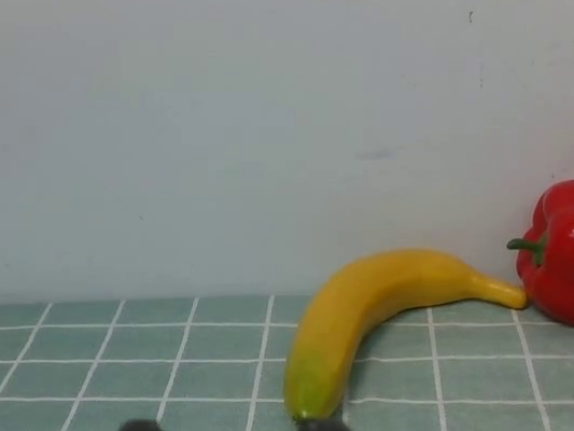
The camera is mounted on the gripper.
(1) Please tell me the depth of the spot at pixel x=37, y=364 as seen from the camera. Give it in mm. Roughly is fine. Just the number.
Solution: 535
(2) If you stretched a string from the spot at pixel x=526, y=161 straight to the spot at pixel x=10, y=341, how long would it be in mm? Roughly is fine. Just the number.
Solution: 315
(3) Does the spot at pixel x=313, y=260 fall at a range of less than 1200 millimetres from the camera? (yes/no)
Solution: yes
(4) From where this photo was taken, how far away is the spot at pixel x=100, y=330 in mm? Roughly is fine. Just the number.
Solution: 567
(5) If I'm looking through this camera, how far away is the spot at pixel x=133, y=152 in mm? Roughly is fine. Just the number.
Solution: 558
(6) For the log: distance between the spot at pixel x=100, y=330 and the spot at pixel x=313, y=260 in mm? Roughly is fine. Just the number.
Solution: 135
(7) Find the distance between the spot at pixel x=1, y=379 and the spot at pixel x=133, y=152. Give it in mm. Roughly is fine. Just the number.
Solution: 148
